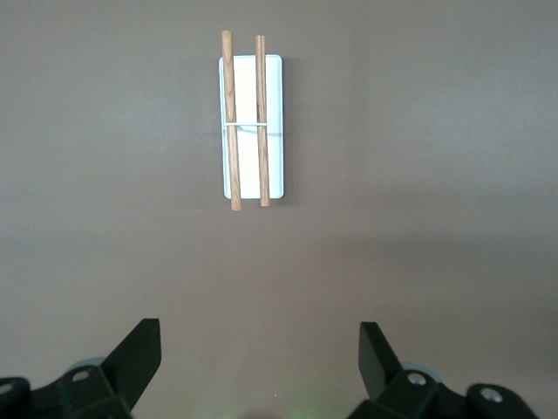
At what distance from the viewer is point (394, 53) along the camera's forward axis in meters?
0.560

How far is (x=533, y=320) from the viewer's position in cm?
62.7

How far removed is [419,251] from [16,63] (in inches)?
31.02

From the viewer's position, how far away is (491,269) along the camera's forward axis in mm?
614

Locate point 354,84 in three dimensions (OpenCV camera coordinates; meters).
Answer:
(0.123, -0.219, 0.571)

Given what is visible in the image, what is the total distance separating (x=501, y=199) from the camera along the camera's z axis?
0.593m

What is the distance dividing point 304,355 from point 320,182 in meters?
0.338

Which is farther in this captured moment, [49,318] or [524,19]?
[49,318]

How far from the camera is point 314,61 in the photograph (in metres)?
0.567

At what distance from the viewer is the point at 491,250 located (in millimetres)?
609

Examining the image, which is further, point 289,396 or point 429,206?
point 289,396

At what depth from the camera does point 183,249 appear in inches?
24.90

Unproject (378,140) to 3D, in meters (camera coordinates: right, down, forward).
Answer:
(0.168, -0.127, 0.585)

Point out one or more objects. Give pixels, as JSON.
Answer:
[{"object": "rack", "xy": [251, 122]}]

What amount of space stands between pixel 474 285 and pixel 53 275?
2.628 ft

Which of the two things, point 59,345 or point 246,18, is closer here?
point 246,18

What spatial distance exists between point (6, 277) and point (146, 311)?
0.282 meters

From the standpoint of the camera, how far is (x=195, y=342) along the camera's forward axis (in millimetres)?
664
